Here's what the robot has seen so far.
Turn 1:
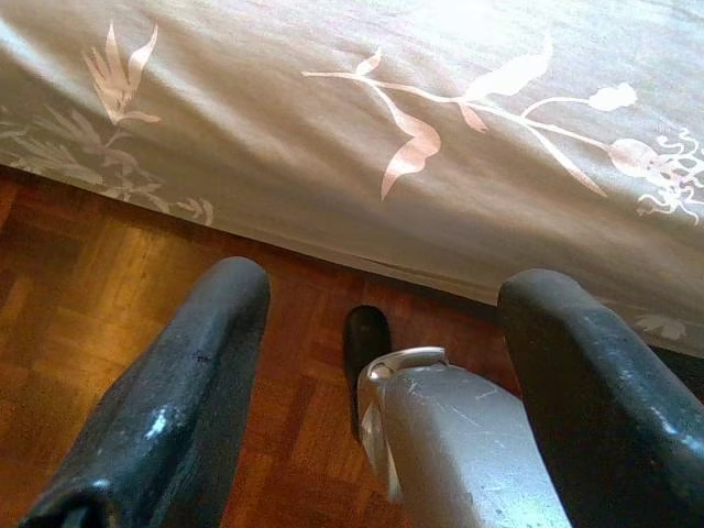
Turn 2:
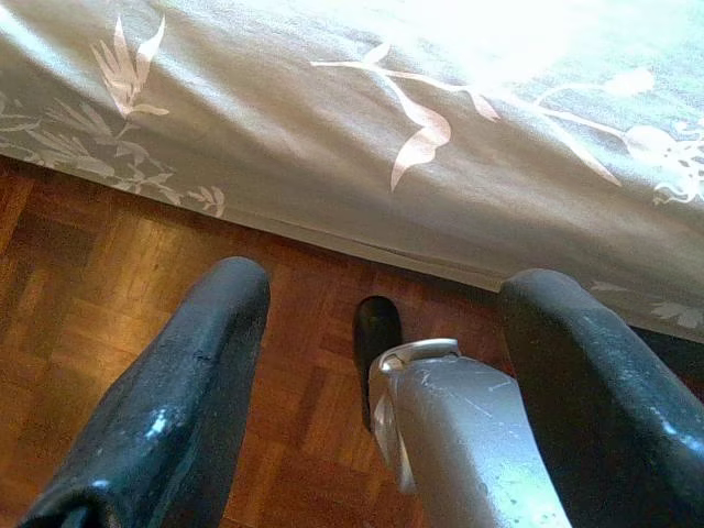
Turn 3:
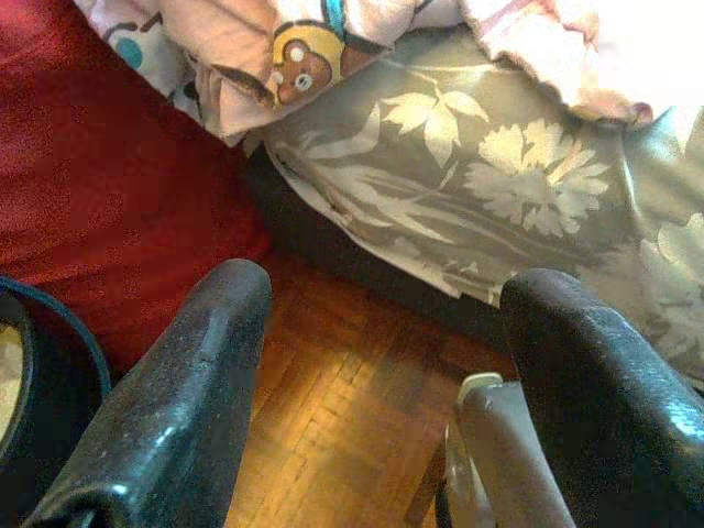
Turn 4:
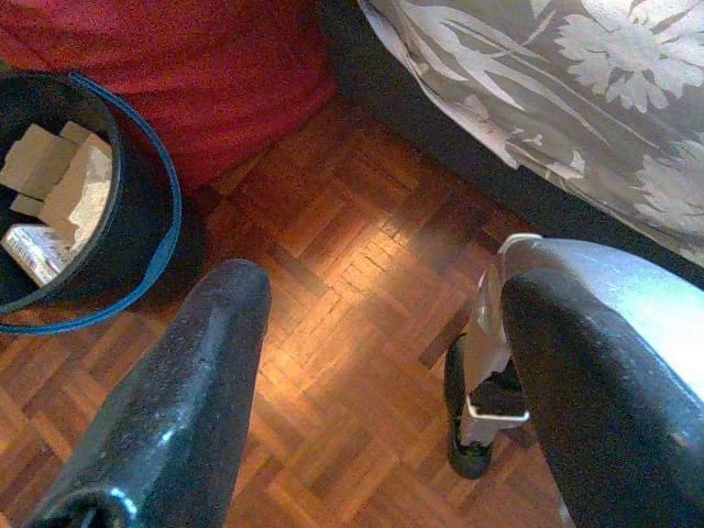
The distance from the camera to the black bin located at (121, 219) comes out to 47.4 centimetres.
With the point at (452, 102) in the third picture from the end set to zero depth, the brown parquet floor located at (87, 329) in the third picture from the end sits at 43.3 centimetres.
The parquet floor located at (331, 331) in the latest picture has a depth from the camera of 66.6 centimetres.
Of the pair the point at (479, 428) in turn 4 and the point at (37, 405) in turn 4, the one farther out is the point at (37, 405) in turn 4.
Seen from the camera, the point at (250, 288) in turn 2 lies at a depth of 8.8 centimetres.
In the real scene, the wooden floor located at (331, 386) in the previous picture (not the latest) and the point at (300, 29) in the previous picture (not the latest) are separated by 49.3 centimetres, point to point.
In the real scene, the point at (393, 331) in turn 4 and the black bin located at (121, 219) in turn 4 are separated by 38.9 centimetres, point to point.
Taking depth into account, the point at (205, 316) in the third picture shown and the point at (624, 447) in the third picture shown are 6.5 centimetres apart.
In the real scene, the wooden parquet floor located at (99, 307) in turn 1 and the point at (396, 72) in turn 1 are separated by 60.9 centimetres, point to point.
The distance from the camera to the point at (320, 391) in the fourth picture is 65.1 centimetres.
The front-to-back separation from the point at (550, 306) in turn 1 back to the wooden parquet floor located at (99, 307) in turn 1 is 58.3 centimetres.
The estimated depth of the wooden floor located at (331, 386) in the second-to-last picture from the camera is 65.5 centimetres.
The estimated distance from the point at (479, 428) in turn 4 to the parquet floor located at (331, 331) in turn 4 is 26.2 centimetres.
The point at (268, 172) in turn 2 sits 29.8 centimetres from the camera.
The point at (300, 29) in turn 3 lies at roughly 30.4 centimetres from the camera.
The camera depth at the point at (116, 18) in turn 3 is 38.2 centimetres.
